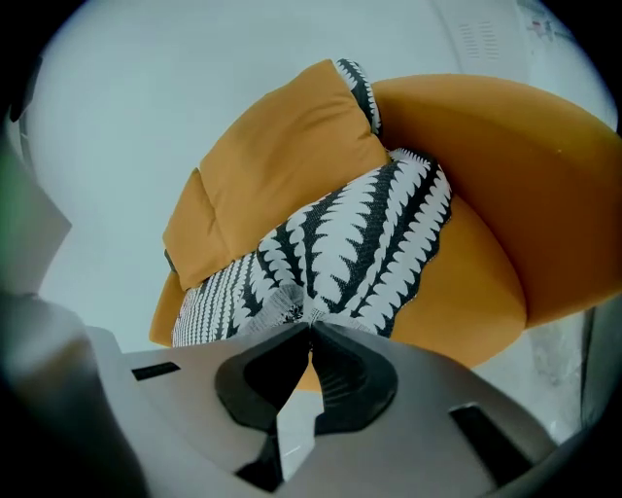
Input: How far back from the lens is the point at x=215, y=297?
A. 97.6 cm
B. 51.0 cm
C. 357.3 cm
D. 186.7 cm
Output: B
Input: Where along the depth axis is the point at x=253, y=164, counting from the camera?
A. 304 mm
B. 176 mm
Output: A
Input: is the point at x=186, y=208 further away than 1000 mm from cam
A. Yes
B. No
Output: B
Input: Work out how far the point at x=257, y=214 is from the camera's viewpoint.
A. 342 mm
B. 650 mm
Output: A
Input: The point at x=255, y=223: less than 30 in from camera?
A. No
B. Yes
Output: B
